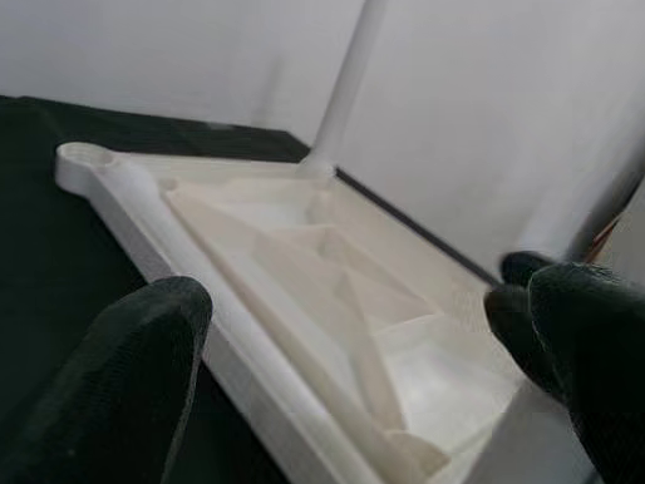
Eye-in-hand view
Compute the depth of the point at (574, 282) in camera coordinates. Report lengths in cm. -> 8.6
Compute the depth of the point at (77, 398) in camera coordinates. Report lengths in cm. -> 6.4
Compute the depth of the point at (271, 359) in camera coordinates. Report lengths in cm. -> 33.4
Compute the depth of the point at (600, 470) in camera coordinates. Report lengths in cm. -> 7.7
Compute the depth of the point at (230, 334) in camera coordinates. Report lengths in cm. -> 33.5
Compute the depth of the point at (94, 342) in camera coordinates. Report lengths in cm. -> 7.4
